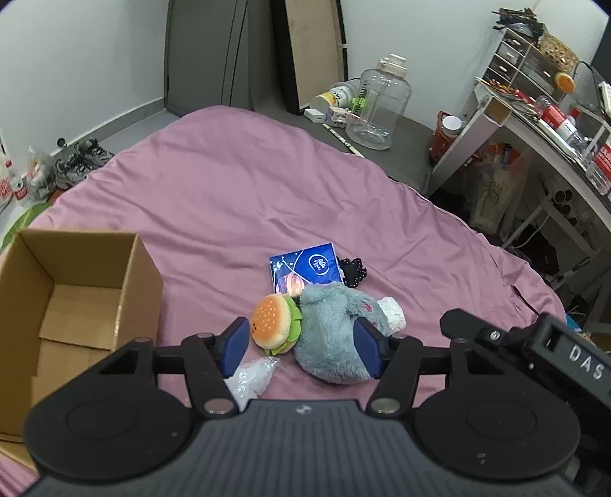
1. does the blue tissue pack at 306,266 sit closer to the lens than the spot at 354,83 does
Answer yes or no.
Yes.
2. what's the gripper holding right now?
nothing, it looks open and empty
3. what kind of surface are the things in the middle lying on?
a pinkish-purple sheet, like on a bed
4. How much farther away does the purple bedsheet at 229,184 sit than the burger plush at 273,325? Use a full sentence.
The additional distance from the camera to the purple bedsheet at 229,184, beyond the burger plush at 273,325, is 5.6 in.
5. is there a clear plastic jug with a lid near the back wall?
yes, there is
